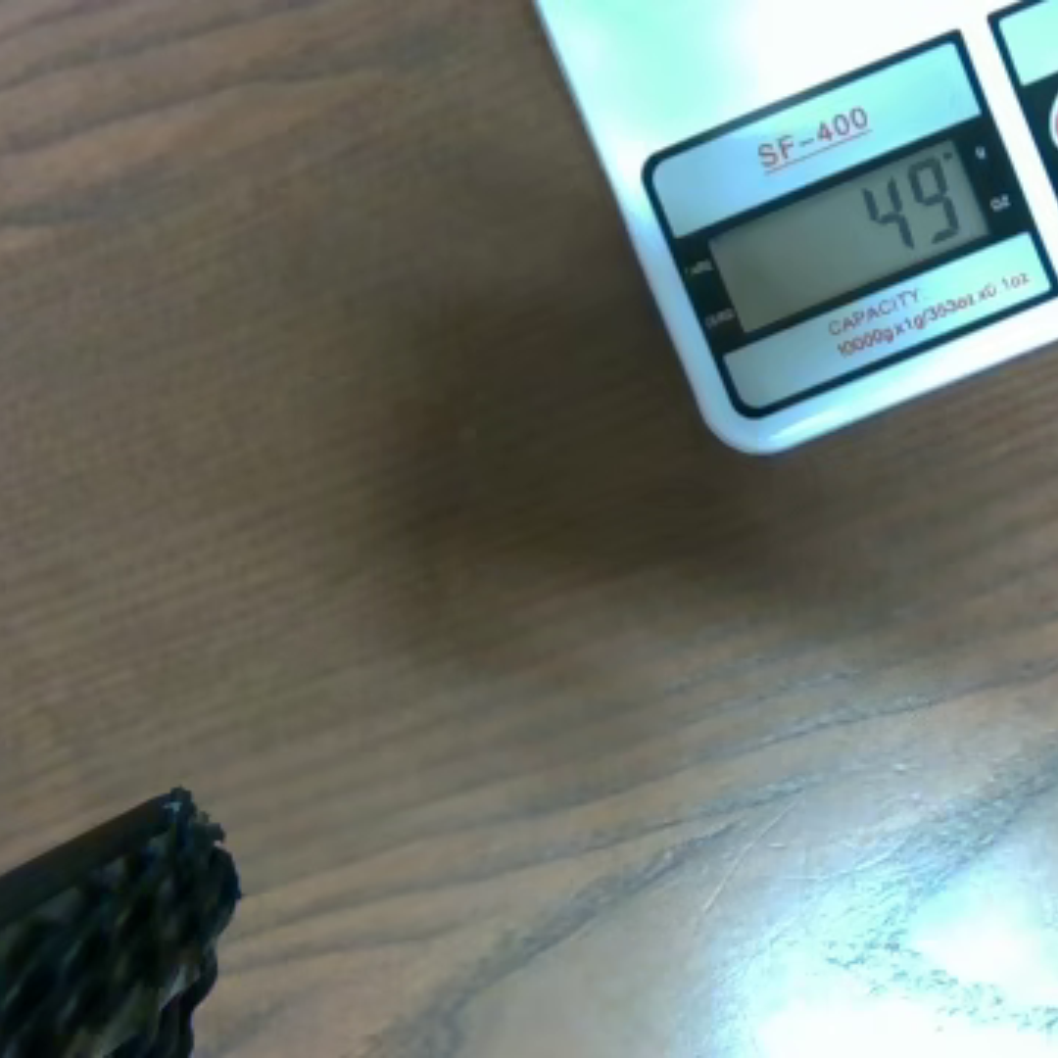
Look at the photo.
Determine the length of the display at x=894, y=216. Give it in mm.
I make the display at x=894, y=216 about 51 mm.
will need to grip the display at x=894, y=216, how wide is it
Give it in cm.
Close to 2.0 cm.
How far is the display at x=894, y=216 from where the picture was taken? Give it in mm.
That's 184 mm.
